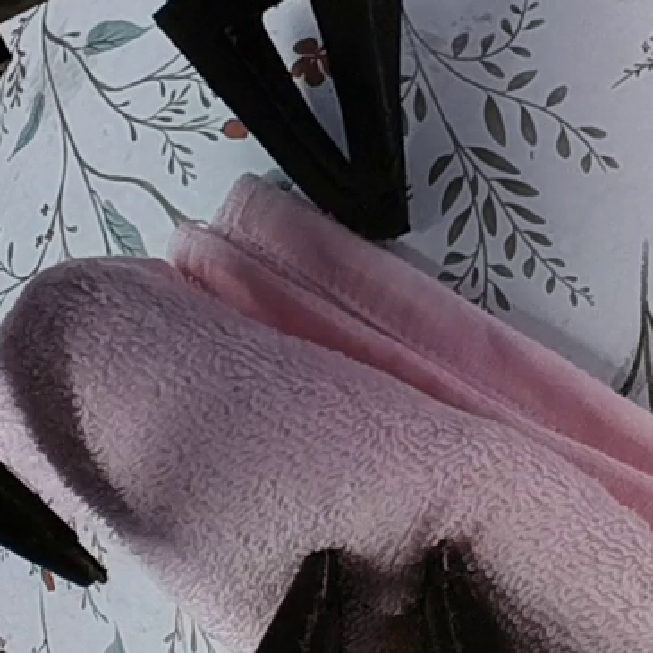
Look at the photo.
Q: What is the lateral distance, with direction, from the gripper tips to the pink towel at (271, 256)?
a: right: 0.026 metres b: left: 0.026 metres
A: b
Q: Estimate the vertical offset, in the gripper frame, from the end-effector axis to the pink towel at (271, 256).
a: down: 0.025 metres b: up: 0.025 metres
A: b
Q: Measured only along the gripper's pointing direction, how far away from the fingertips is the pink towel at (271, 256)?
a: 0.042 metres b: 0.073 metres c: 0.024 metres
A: b
